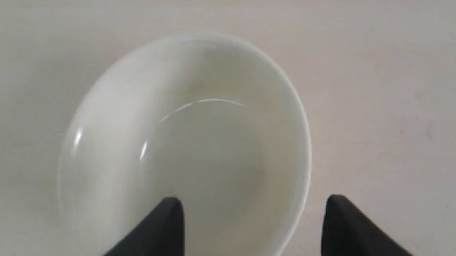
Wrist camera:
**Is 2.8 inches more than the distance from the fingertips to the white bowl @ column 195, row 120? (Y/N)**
N

